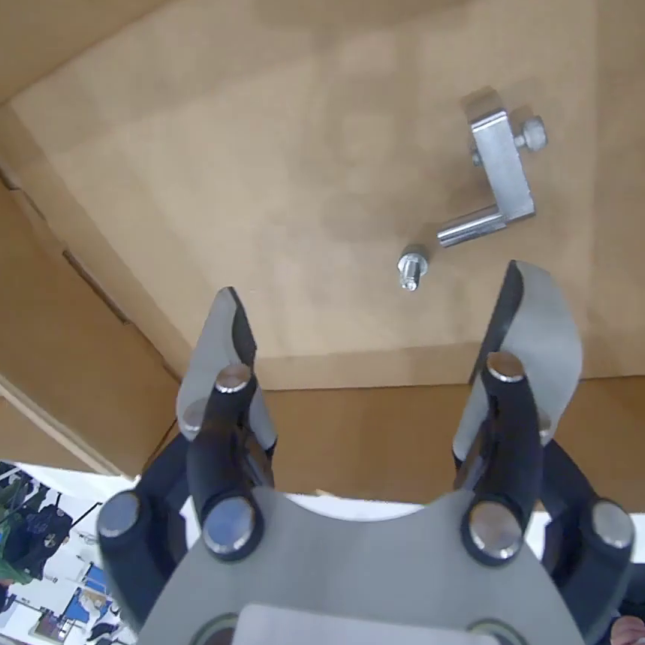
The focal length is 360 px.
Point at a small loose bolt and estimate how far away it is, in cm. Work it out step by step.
Pixel: (413, 266)
Edges: (412, 245), (412, 290)
Size in the image = 290 - 245 = 45 px
Physical size: about 1.9 cm
Distance from the camera = focal length * physical size / size in the image = 360 * 1.9 / 45 = 15.2 cm
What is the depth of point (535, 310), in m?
0.094
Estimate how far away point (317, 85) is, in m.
0.122
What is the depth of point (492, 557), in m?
0.053
